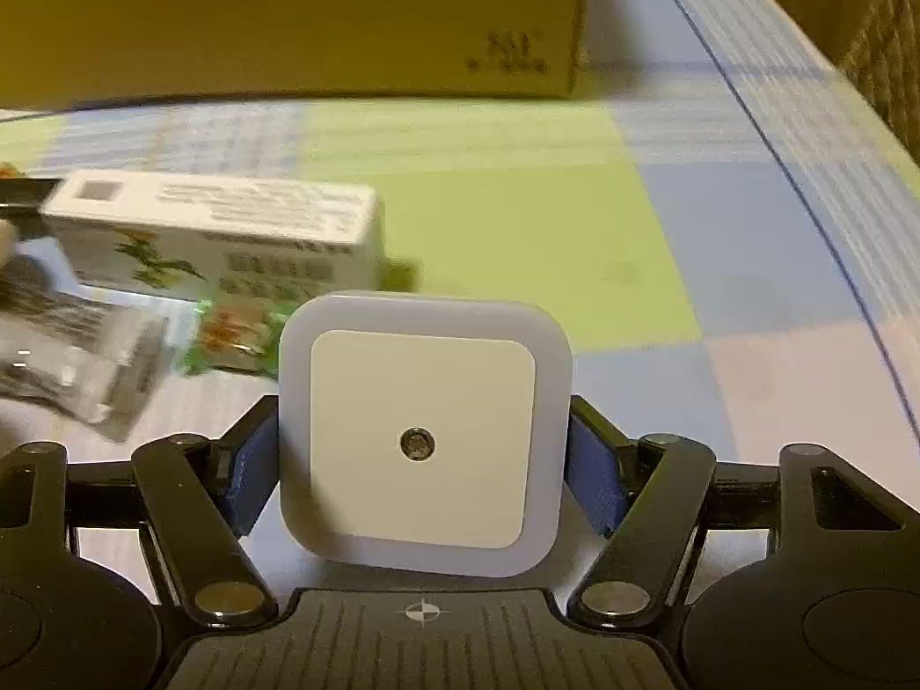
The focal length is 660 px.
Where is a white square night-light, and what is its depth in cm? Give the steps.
Location: (425, 414)
Edge pixels: (280, 421), (564, 445)
Span in the image = sqrt((564 - 280)^2 + (445 - 421)^2) = 285 px
Real span: about 5.5 cm
Distance from the camera = focal length * real span / span in the image = 660 * 5.5 / 285 = 12.7 cm
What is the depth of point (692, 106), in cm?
30.5
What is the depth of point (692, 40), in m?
0.348
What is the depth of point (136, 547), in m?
0.161
